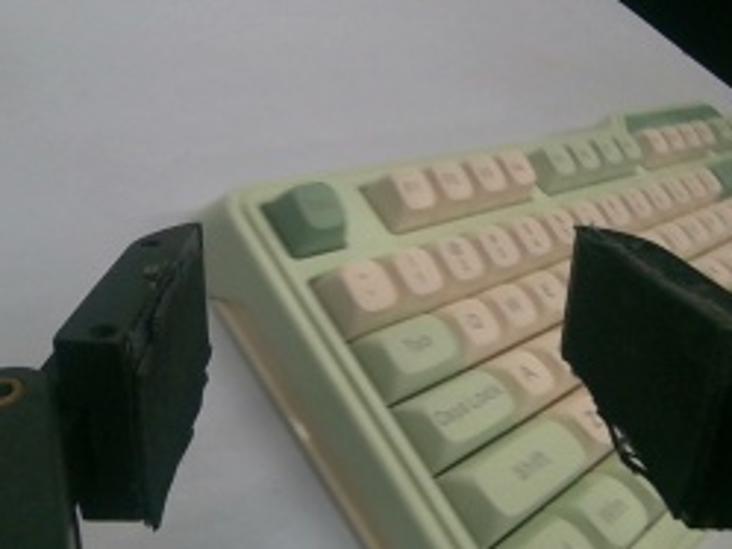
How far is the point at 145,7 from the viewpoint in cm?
27.8

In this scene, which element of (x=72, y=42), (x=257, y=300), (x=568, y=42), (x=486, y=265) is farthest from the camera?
(x=568, y=42)

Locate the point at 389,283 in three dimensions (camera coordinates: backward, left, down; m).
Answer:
(-0.169, -0.006, 0.002)

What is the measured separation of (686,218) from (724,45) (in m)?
0.804

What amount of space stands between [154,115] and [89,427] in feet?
0.604

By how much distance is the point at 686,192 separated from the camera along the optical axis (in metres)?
0.293

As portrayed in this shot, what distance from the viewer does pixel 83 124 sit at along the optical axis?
0.211 meters

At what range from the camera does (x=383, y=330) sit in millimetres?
161

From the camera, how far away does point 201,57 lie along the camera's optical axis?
269 mm

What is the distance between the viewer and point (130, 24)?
26.3 centimetres

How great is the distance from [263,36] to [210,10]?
0.028m

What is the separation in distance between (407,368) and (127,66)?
172 millimetres

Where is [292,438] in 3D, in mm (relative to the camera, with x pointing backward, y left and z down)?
(-166, 19, 43)

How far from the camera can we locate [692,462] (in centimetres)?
7.8

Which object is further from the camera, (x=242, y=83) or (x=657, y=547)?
(x=242, y=83)

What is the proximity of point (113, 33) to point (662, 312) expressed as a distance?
0.244 meters

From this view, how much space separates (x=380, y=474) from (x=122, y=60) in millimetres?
191

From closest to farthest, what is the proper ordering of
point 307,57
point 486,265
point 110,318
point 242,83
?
point 110,318 → point 486,265 → point 242,83 → point 307,57

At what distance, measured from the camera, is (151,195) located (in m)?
0.203

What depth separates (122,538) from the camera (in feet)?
0.434

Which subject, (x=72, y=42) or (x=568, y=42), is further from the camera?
(x=568, y=42)

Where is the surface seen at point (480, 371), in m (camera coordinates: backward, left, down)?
(-0.171, -0.030, 0.025)

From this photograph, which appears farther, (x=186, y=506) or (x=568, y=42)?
(x=568, y=42)
